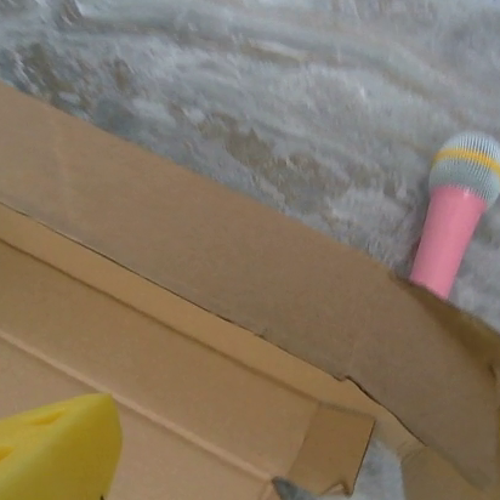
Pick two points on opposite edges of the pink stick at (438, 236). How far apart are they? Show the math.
Actual span ≈ 3.0 cm
Endpoints: (422, 230), (465, 248)
Span in the image = sqrt((465 - 422)^2 + (248 - 230)^2) = 47 px
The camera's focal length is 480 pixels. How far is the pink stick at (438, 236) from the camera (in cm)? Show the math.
Depth = focal length * actual span / span in the image = 480 * 3.0 / 47 = 30.6 cm
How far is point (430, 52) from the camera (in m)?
0.408
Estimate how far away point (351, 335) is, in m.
0.127
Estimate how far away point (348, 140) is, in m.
0.367
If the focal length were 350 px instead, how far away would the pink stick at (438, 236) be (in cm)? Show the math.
Depth = focal length * actual span / span in the image = 350 * 3.0 / 47 = 22.3 cm
